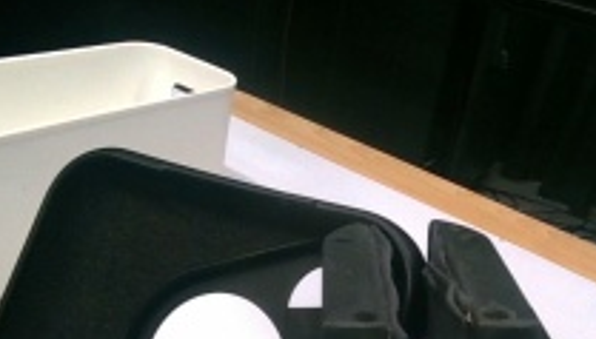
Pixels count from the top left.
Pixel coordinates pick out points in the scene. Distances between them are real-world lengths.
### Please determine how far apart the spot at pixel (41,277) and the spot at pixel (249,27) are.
Around 151.1 cm.

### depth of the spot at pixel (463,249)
9.4 cm.

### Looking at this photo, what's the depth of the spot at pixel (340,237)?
It's about 9.8 cm away.

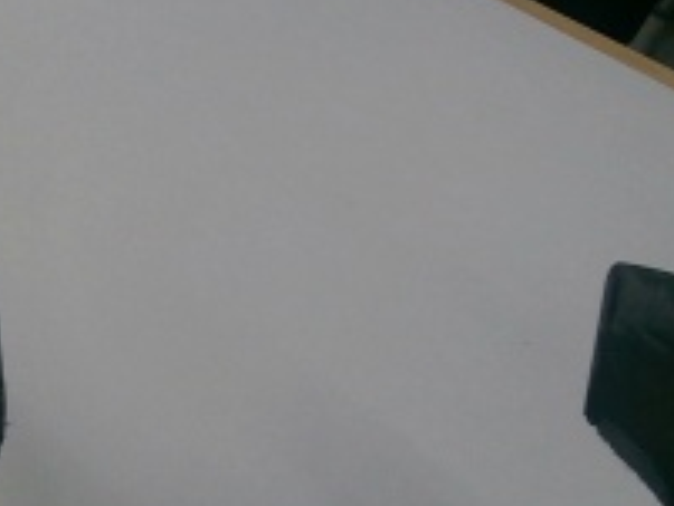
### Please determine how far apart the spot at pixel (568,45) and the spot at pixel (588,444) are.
Around 28.3 cm.

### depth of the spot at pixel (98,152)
22.0 cm.

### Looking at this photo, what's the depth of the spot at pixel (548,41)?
It's about 41.6 cm away.

